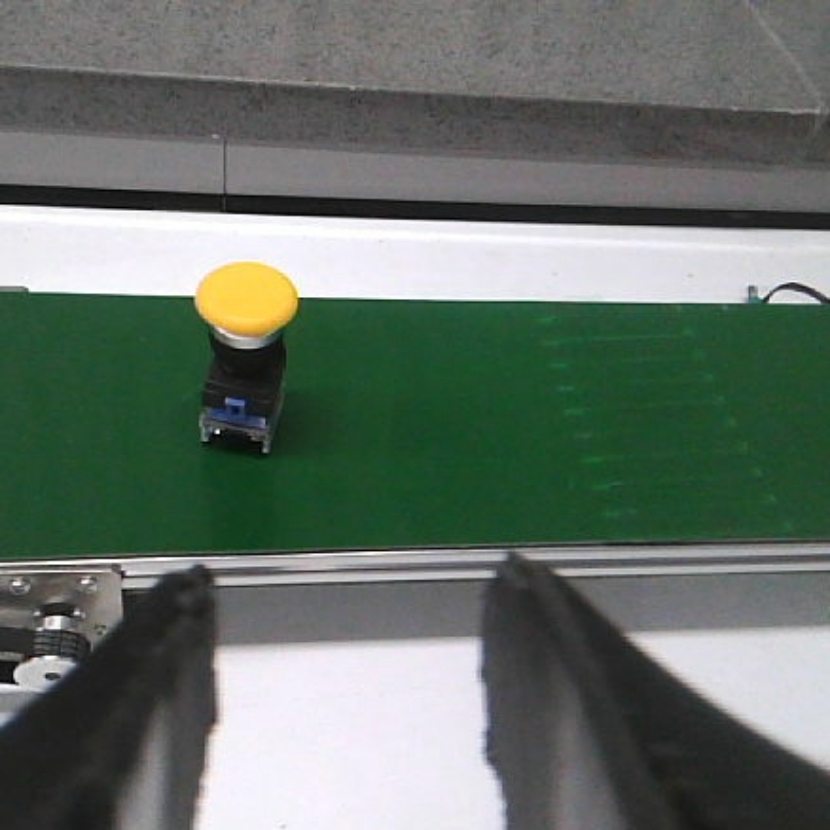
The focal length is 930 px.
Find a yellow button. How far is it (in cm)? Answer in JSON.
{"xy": [245, 298], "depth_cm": 33.9}
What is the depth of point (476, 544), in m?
0.37
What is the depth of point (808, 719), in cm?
41.1
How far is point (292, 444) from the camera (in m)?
0.40
